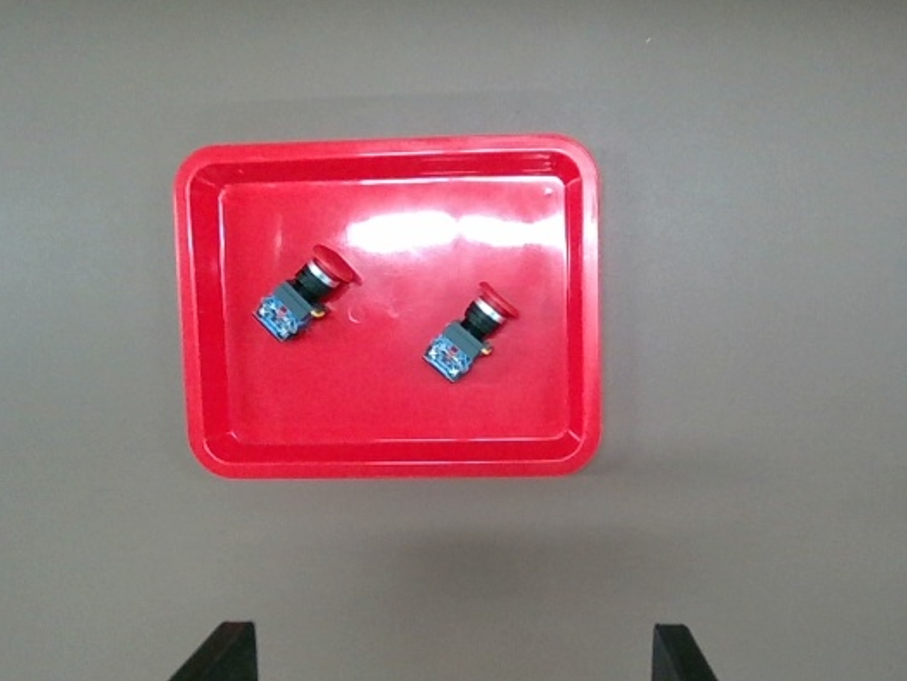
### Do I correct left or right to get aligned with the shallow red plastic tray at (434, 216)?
From what I can see, left.

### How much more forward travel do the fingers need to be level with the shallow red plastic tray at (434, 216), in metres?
Roughly 0.391m.

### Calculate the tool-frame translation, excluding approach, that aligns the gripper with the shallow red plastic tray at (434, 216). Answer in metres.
Shift 0.043m left and 0.163m up.

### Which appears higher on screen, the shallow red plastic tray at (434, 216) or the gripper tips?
In the shot, the shallow red plastic tray at (434, 216) appears higher than the gripper tips.

